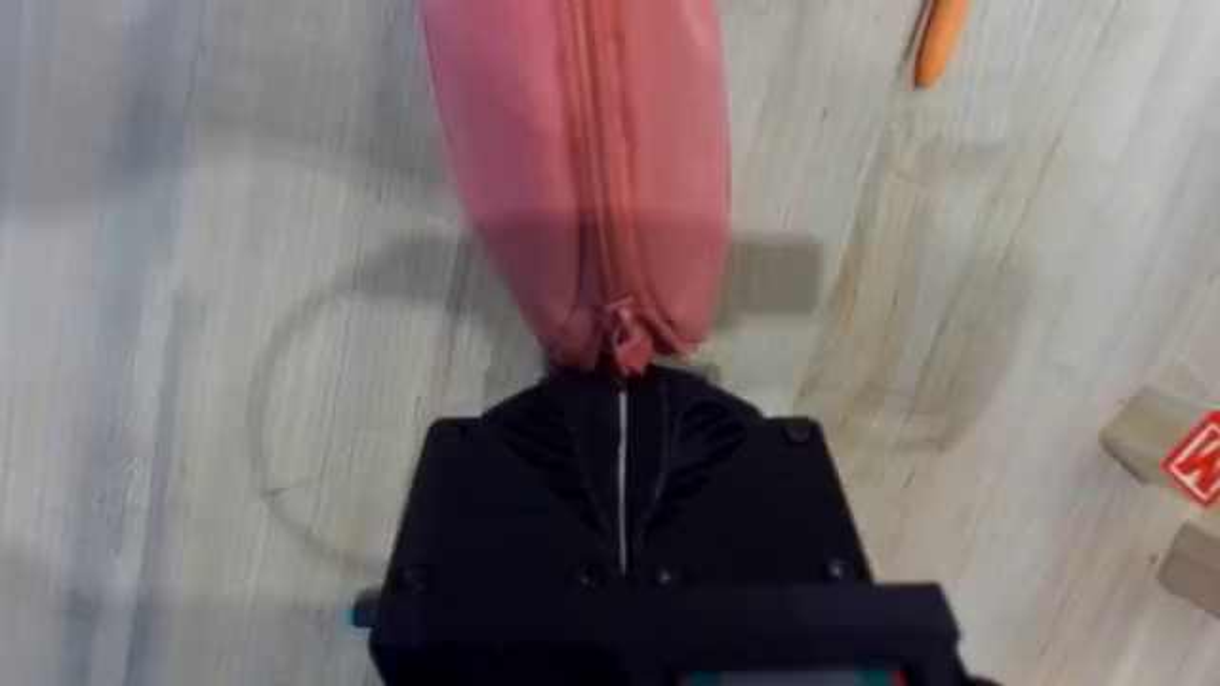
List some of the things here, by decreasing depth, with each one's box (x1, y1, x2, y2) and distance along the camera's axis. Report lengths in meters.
wooden block: [1100, 387, 1210, 497]; 0.269 m
orange marker: [915, 0, 968, 88]; 0.238 m

